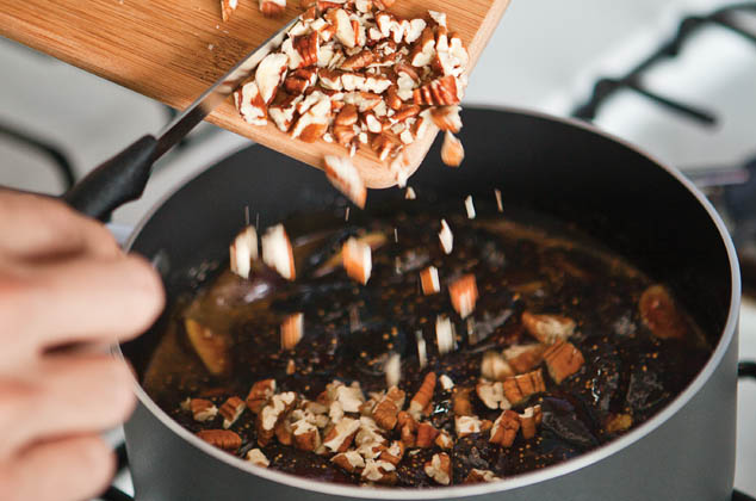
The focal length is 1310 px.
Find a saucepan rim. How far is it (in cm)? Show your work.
Position in the image: (519, 478)
Endpoints: (209, 455), (738, 307)
Size in pixels = √((738 − 209)² + (455 − 307)²) = 549 px
True size ≈ 17.5 cm
Distance from the camera = focal length × true size ÷ size in pixels = 1310 × 17.5 ÷ 549 = 41.8 cm
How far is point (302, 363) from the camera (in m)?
0.54
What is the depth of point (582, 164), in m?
0.59
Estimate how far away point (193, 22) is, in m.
0.52
